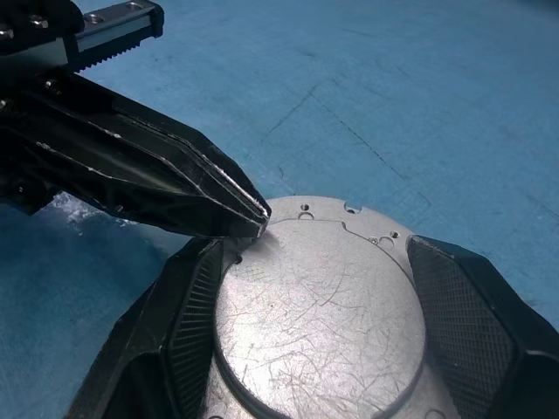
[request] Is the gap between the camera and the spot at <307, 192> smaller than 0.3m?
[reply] Yes.
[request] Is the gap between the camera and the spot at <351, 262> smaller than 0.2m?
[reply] Yes.
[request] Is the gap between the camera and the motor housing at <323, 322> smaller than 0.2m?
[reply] Yes.
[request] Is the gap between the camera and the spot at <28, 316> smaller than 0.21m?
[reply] Yes.
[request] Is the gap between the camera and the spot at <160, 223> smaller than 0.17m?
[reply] Yes.
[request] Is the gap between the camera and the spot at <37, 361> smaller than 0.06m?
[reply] No.
